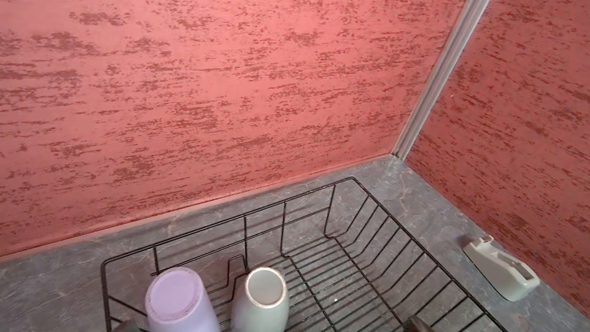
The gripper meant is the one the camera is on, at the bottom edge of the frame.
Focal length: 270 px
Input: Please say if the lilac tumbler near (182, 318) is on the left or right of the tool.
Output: left
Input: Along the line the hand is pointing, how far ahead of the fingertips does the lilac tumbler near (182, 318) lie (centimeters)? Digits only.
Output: 12.0
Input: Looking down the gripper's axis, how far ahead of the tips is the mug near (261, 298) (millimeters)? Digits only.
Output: 165
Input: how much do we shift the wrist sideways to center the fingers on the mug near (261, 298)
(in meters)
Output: 0.011 to the left
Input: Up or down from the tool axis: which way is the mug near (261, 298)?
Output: down
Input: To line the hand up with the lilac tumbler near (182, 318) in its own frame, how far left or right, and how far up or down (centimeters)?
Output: 9.0 to the left, 15.1 down
